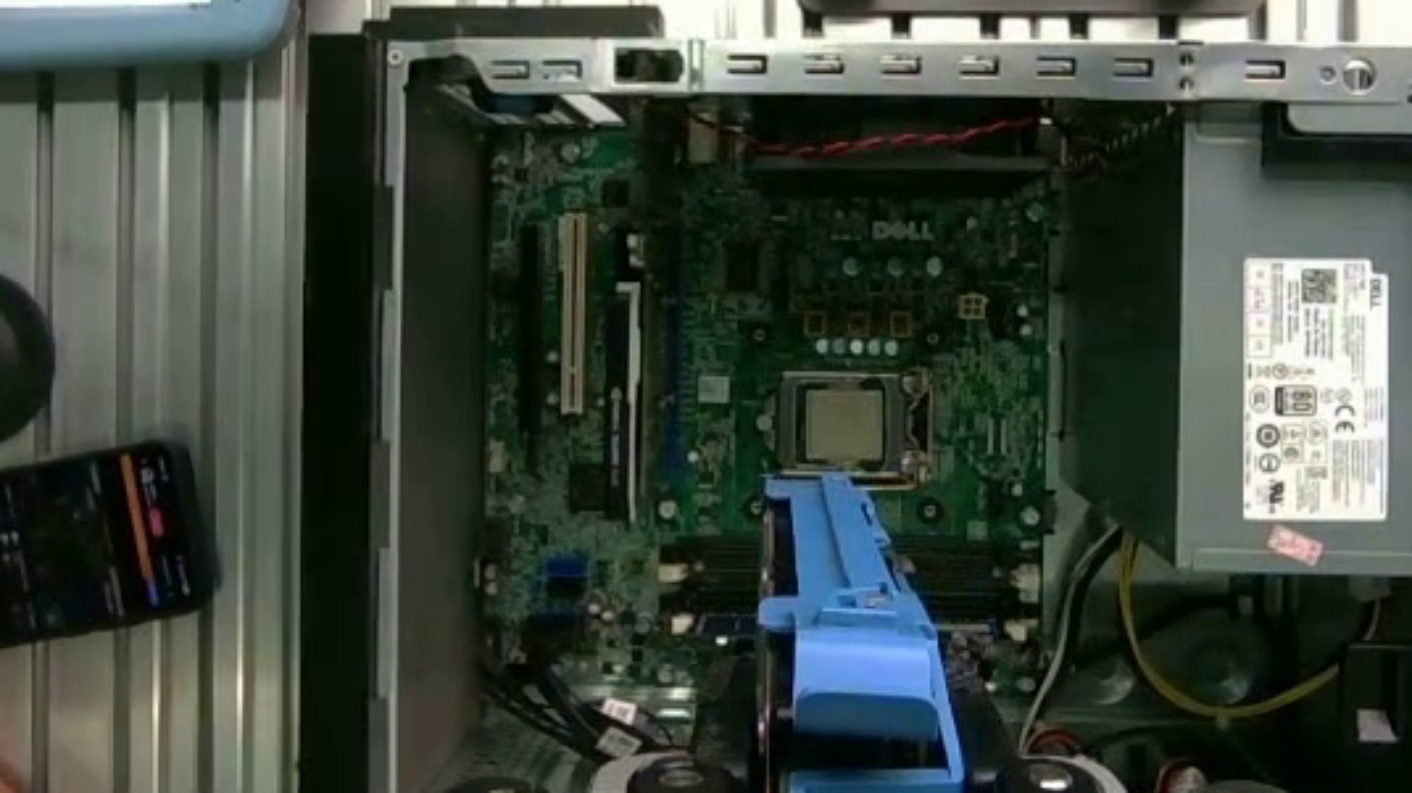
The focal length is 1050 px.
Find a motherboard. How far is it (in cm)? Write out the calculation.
Pixel: (707, 322)
Edges: (492, 398), (1050, 410)
Apparent size = √((1050 - 492)² + (410 - 398)²) = 558 px
True size ≈ 24.2 cm
Distance = focal length · true size / apparent size = 1050 · 24.2 / 558 = 45.5 cm
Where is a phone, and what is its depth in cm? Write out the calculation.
Pixel: (61, 546)
Edges: (48, 463), (80, 634)
Apparent size = √((80 - 48)² + (634 - 463)²) = 174 px
True size ≈ 7.9 cm
Distance = focal length · true size / apparent size = 1050 · 7.9 / 174 = 47.7 cm
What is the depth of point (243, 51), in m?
0.440
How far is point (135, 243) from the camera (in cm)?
47.7
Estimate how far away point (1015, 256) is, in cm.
44.9
